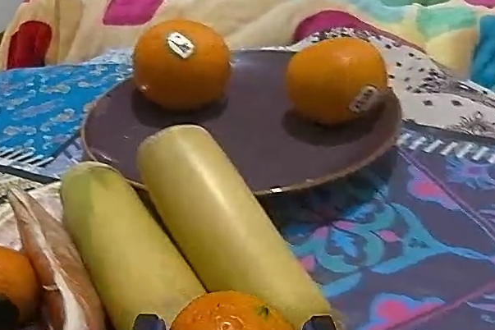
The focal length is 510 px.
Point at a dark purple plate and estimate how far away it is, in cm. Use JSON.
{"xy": [294, 158], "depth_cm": 28.4}
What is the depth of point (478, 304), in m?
0.198
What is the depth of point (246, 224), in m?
0.191
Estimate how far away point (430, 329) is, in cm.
19.3
